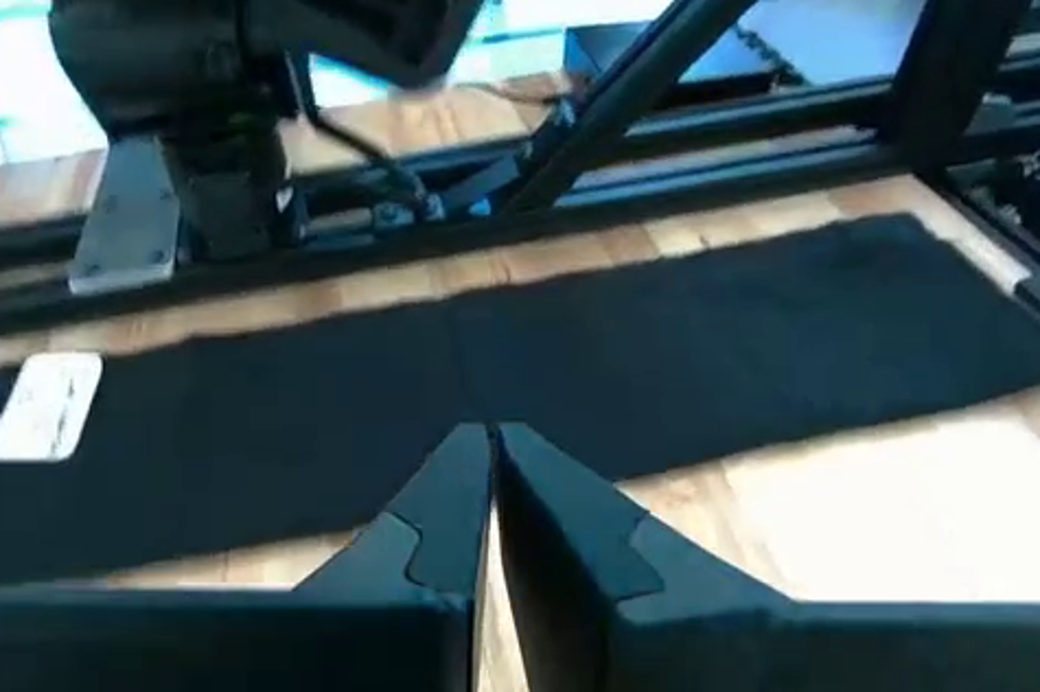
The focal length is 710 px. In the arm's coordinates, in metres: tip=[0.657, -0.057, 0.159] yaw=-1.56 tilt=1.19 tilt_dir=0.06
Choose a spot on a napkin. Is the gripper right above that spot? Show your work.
Napkin: at (489, 382)
Where the gripper would land: below the picture
Gap right in the picture ≈ -0.001 m
Gap up in the picture ≈ 0.146 m
Picture right, in the arm's axes = (cos(yaw), sin(yaw)) = (cos(-1.56), sin(-1.56)) = (0.011, -1.000)
Picture up, in the arm's axes = (-sin(yaw), cos(yaw)) = (1.000, 0.011)
Move = gap right * picture right + gap up * picture up = -0.001 * (0.011, -1.000) + 0.146 * (1.000, 0.011) = (0.146, 0.003) m
Target = tip + move = (0.657, -0.057) + (0.146, 0.003) = (0.803, -0.054) m
Length of the move = sqrt(0.146^2 + 0.003^2) = 0.146 m
Lined up (within 0.02 m)? 0.146 >= 0.02, so no
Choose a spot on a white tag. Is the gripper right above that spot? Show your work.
White tag: at (47, 404)
Where the gripper would land: below the picture
Gap right in the picture ≈ -0.198 m
Gap up in the picture ≈ 0.147 m
Picture right, in the arm's axes = (cos(yaw), sin(yaw)) = (cos(-1.56), sin(-1.56)) = (0.011, -1.000)
Picture up, in the arm's axes = (-sin(yaw), cos(yaw)) = (1.000, 0.011)
Move = gap right * picture right + gap up * picture up = -0.198 * (0.011, -1.000) + 0.147 * (1.000, 0.011) = (0.145, 0.200) m
Target = tip + move = (0.657, -0.057) + (0.145, 0.200) = (0.802, 0.143) m
Length of the move = sqrt(0.145^2 + 0.200^2) = 0.247 m
Lined up (within 0.02 m)? 0.247 >= 0.02, so no
